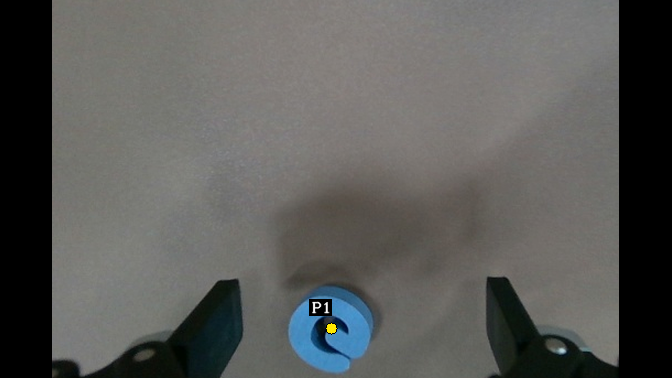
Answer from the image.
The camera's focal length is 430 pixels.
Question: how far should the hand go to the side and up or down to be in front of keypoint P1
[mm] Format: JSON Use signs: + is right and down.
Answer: {"right_mm": -12, "down_mm": 16}

